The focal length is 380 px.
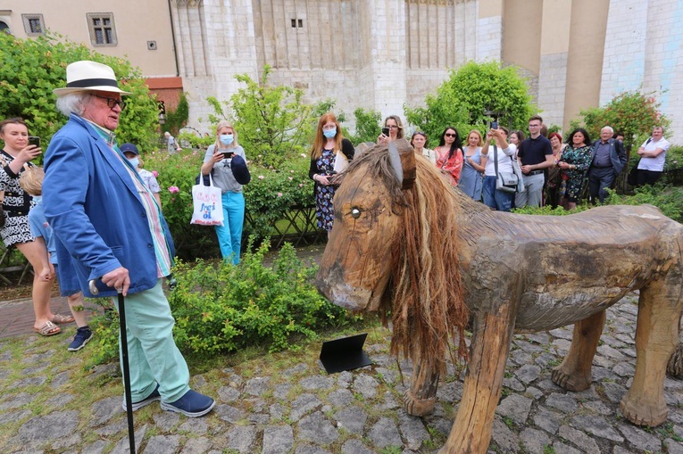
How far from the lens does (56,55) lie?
18.9ft

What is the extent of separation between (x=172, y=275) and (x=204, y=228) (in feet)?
7.93

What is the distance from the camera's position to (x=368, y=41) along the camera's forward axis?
19.4 m

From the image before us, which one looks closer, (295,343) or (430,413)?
(430,413)

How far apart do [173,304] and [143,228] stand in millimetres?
1368

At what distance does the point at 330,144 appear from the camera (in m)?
4.81

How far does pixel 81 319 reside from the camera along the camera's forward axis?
3.62m

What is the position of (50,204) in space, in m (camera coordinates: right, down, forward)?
(-1.49, -0.11, 1.95)

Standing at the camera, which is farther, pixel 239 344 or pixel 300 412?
pixel 239 344

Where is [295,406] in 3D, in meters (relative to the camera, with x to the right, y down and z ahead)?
(-0.32, 1.24, 2.62)

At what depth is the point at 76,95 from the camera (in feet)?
7.13

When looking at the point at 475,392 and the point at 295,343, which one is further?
the point at 295,343

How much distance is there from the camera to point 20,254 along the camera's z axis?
557 cm

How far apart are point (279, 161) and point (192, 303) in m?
6.90

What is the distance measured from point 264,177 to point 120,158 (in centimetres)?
409

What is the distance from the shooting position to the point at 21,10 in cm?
2006

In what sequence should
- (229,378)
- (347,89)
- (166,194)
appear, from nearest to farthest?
(229,378) < (166,194) < (347,89)

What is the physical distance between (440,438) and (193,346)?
6.61ft

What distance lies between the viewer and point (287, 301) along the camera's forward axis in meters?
3.50

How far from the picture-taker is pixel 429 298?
1.72m

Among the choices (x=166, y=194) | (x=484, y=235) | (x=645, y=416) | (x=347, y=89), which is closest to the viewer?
(x=484, y=235)

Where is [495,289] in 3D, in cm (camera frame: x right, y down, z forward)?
(75, 30, 183)

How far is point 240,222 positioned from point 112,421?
9.87ft
